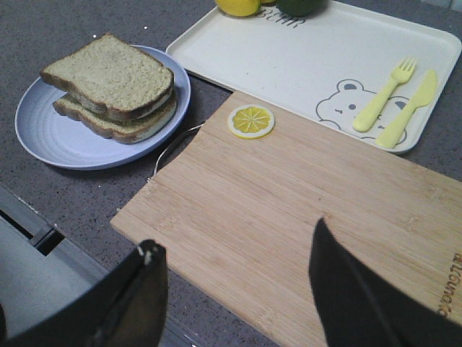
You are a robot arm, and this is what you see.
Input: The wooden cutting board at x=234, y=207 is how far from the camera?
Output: 374 millimetres
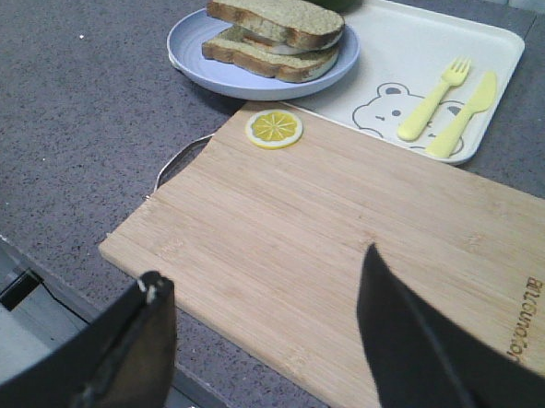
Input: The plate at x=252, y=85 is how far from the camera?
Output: 511 millimetres
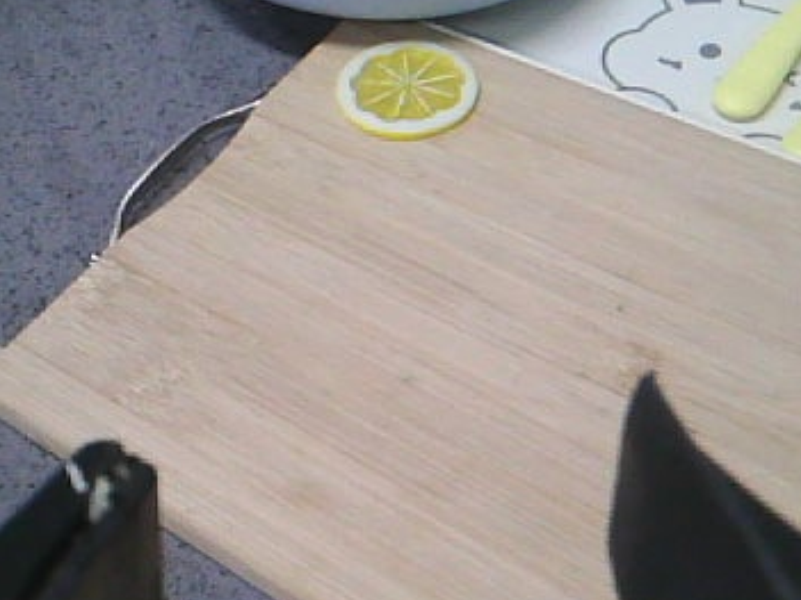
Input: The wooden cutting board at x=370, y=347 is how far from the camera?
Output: 380 millimetres
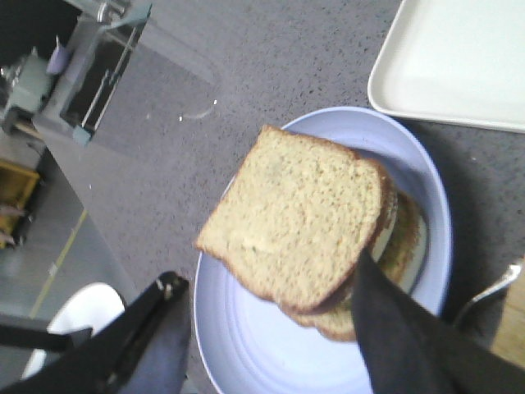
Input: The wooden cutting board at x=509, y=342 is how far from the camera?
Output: 180 millimetres
